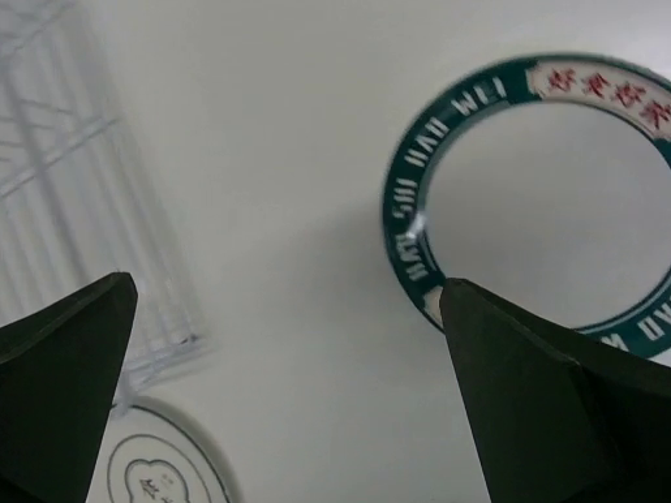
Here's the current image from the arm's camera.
Tell me the gap between the fingertips and the rack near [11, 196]. Answer in cm. Answer: Approximately 43.4 cm.
